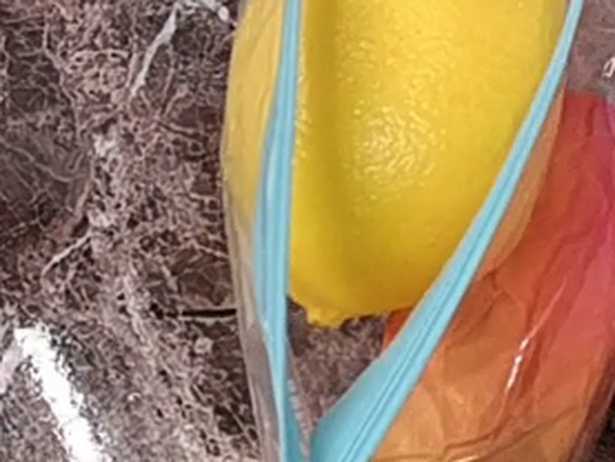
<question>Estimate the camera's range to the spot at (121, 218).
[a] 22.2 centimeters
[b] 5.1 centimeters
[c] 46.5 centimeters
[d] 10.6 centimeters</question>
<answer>[a]</answer>
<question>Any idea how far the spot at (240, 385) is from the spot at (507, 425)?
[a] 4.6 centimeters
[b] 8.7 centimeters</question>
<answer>[b]</answer>
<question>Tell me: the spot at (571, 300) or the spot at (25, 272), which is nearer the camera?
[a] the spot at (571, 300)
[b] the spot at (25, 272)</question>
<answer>[a]</answer>
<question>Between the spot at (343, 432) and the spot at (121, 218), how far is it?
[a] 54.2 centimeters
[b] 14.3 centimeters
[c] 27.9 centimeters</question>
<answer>[b]</answer>
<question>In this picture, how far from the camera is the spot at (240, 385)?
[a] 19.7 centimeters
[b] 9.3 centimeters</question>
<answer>[a]</answer>
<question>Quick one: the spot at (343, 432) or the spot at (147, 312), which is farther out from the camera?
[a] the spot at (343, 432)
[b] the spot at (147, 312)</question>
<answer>[b]</answer>
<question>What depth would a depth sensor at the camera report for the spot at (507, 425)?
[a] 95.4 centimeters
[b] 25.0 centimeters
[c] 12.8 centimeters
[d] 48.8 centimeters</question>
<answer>[c]</answer>
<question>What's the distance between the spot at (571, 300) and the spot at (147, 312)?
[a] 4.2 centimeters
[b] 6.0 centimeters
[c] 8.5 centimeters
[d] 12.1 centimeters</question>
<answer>[d]</answer>
